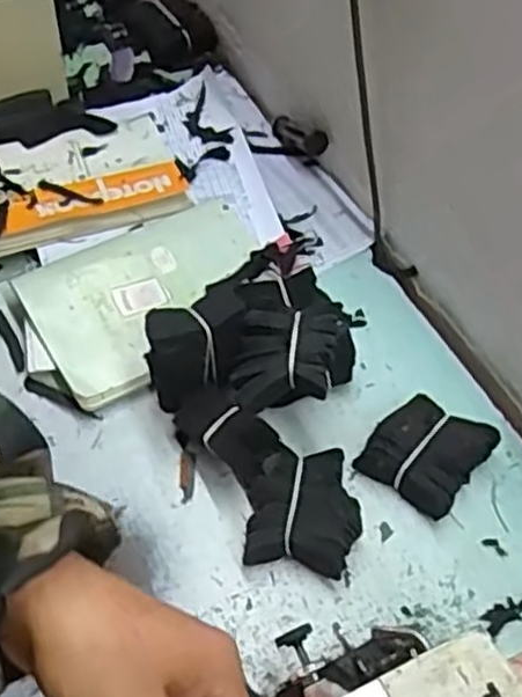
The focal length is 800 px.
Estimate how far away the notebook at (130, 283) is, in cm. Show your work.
Endpoints: (46, 350), (261, 245)
True size ≈ 20.1 cm
Size in pixels = √((261 - 46)² + (350 - 245)²) = 239 px
Depth = focal length × true size / size in pixels = 800 × 20.1 / 239 = 67.3 cm
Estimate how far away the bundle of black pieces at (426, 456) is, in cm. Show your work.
Endpoints: (378, 423), (469, 481)
True size ≈ 8.0 cm
Size in pixels = √((469 - 378)² + (481 - 423)²) = 108 px
Depth = focal length × true size / size in pixels = 800 × 8.0 / 108 = 59.3 cm
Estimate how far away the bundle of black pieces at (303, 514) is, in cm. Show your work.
Endpoints: (334, 448), (333, 580)
True size ≈ 9.3 cm
Size in pixels = √((334 - 333)² + (580 - 448)²) = 132 px
Depth = focal length × true size / size in pixels = 800 × 9.3 / 132 = 56.4 cm
